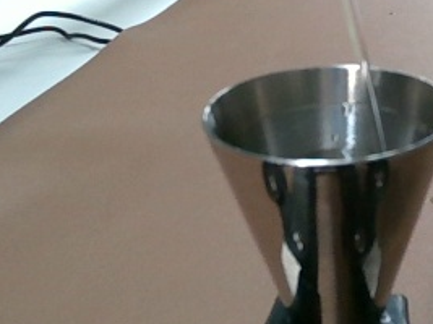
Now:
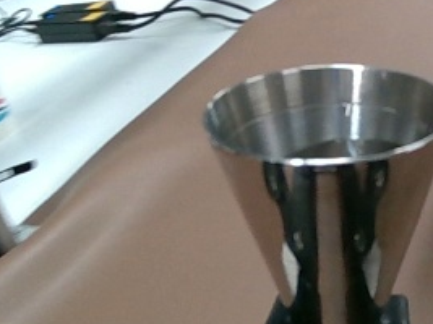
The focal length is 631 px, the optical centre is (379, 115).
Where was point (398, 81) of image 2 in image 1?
moved
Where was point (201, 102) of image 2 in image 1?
[36, 136]
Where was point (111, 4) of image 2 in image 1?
out of view
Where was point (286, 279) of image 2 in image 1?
on the gripper
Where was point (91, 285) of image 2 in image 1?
out of view
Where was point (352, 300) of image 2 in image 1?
on the gripper
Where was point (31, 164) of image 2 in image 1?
out of view
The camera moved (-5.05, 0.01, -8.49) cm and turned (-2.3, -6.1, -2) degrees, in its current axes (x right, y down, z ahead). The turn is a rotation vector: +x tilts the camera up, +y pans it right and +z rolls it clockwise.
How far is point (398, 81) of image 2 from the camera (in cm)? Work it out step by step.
Match in image 1: it moved, so can't triangulate
Depth by eye ≈ 13.4 cm
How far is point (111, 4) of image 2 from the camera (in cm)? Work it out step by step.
Match in image 1: out of view, so can't triangulate
Depth by eye ≈ 95.0 cm
